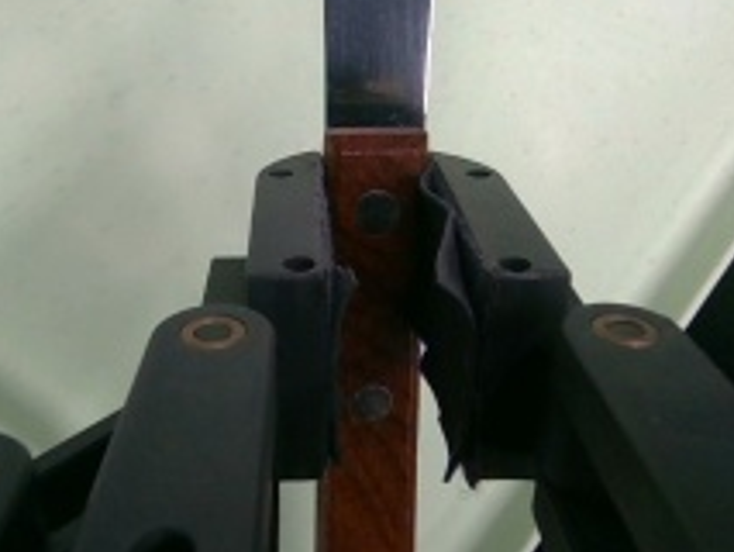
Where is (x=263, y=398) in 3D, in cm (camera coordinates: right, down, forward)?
(-0.9, 1.1, 6.6)

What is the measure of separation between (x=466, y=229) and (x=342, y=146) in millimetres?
21

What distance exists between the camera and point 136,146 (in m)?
0.139

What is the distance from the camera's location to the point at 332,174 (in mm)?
100

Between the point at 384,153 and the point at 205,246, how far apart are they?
5.8 centimetres

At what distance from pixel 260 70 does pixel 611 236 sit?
97mm

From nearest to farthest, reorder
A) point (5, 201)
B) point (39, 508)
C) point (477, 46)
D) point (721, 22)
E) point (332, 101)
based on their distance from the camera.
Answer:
point (39, 508)
point (332, 101)
point (5, 201)
point (477, 46)
point (721, 22)

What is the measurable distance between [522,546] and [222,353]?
126mm

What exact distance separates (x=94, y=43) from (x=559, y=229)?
0.112 metres

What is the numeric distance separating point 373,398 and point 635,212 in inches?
4.60

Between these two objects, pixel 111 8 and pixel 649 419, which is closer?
pixel 649 419

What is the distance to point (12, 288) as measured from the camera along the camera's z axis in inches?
5.16

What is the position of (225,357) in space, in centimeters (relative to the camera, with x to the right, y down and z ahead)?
(-1.4, 0.8, 7.1)

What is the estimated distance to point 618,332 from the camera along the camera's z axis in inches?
3.14

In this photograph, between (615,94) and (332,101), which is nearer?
(332,101)

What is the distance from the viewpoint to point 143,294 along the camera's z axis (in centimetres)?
14.1

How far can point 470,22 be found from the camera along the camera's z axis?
168mm

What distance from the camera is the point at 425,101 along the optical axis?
10.1cm

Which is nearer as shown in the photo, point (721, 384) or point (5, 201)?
point (721, 384)

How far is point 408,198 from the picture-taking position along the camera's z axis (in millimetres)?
102

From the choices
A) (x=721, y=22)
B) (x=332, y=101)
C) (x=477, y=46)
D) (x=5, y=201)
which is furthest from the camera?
(x=721, y=22)

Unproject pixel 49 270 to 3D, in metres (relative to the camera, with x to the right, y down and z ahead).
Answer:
(-0.058, -0.001, 0.134)

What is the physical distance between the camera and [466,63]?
6.62 inches
